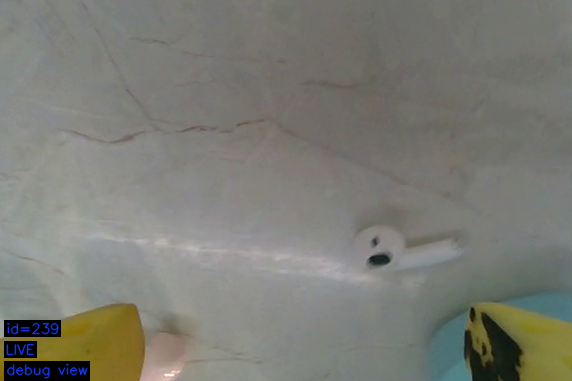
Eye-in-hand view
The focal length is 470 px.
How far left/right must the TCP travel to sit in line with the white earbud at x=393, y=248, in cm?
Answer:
right by 2.9 cm
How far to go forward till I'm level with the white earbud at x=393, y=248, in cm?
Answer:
5.0 cm
